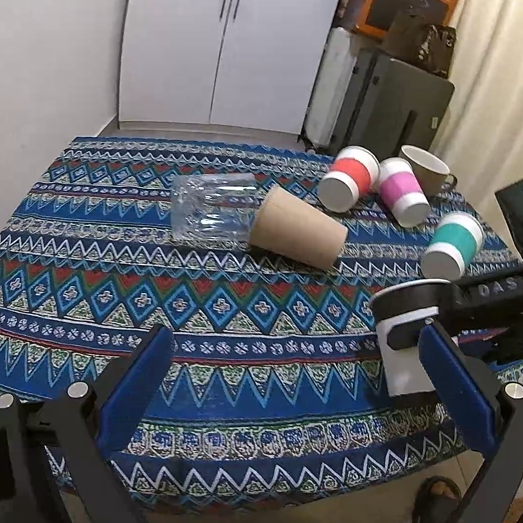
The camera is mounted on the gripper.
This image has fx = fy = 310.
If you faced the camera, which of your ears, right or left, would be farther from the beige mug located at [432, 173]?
right
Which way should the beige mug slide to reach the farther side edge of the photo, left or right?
left
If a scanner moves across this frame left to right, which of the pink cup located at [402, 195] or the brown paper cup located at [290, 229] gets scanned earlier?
the brown paper cup
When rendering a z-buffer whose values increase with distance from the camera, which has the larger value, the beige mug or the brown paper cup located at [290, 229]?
the beige mug
